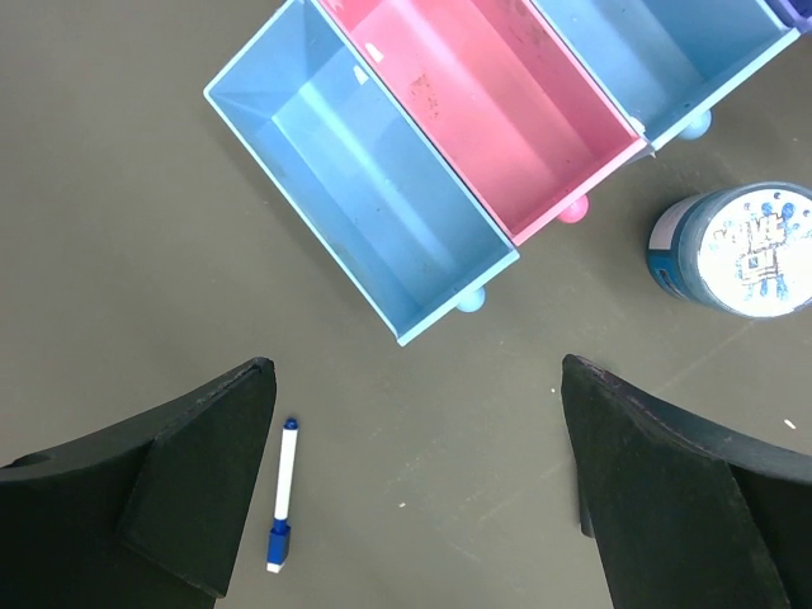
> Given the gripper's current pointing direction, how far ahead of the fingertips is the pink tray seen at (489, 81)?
approx. 21.4 centimeters
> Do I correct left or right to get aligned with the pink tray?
right
